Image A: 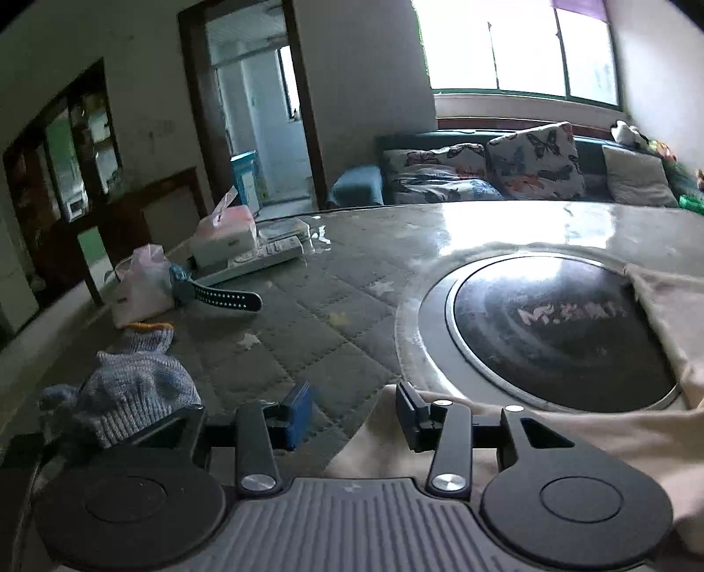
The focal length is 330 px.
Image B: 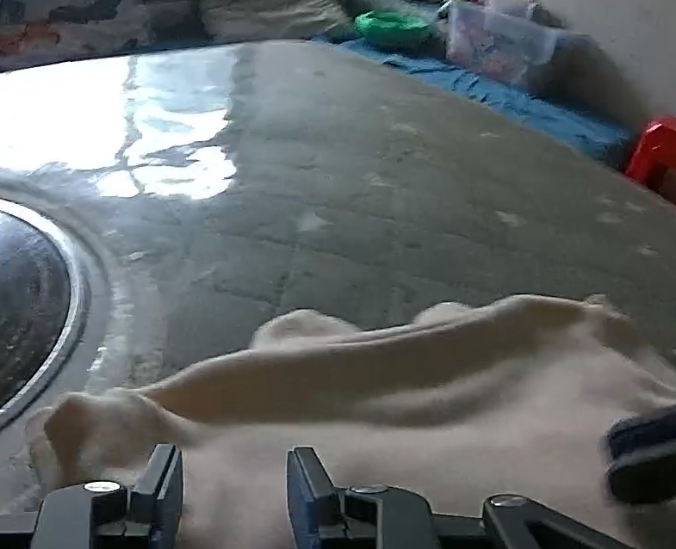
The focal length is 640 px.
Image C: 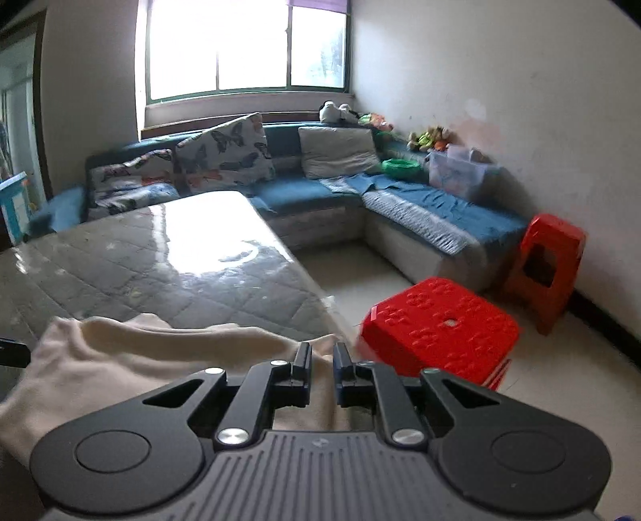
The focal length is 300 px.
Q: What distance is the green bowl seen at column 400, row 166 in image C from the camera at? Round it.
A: ~1.8 m.
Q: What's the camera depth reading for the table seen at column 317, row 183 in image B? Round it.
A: ~0.4 m.
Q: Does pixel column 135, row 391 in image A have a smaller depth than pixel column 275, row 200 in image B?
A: Yes.
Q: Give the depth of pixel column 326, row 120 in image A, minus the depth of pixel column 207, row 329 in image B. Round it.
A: 1.5 m.
